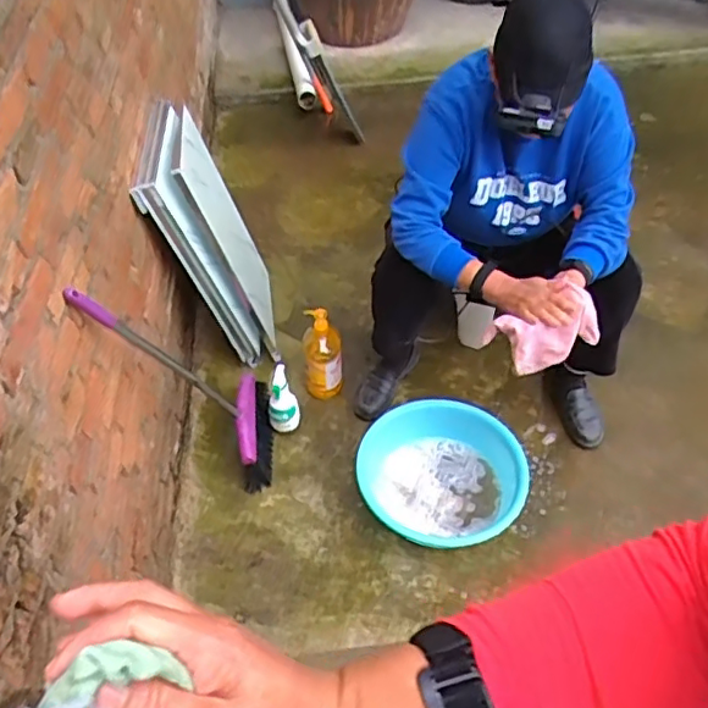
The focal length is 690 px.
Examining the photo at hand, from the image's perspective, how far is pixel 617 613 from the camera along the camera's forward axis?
34.0 cm

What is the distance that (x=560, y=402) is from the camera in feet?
5.85

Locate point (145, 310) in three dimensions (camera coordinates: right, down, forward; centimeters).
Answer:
(-42.2, -8.8, 139.7)

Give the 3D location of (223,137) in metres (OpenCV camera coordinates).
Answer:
(-0.427, -0.711, 2.258)

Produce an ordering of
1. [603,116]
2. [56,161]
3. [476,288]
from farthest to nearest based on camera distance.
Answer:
[476,288] → [603,116] → [56,161]

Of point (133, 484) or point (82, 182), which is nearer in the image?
point (82, 182)

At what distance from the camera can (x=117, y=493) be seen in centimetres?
119.7

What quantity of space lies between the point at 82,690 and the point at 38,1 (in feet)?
3.10

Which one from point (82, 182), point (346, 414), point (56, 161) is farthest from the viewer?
point (346, 414)

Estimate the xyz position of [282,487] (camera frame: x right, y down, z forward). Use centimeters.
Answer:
(-17.1, 32.0, 164.6)

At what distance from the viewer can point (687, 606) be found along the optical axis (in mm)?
332

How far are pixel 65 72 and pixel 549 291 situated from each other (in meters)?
0.86

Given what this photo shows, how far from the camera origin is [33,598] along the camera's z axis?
83.8cm

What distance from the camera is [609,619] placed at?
0.34 m

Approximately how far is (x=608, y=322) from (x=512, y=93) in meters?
0.65

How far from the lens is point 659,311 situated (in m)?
2.03

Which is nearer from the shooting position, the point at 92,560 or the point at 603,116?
the point at 92,560

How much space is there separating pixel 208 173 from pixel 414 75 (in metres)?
1.25

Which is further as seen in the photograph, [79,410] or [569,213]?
[569,213]

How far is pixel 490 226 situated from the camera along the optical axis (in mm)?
1420

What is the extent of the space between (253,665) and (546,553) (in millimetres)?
1364

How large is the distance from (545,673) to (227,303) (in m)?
1.41

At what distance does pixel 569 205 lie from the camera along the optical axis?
140.0 centimetres
